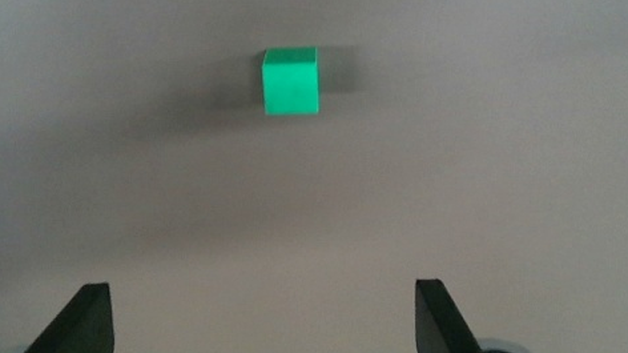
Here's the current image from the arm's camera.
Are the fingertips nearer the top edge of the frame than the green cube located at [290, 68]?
No
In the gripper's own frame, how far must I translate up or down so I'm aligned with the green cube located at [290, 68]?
Up: 6.0 cm
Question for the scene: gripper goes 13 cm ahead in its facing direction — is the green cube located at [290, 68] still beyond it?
Yes
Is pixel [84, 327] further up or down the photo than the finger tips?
Down
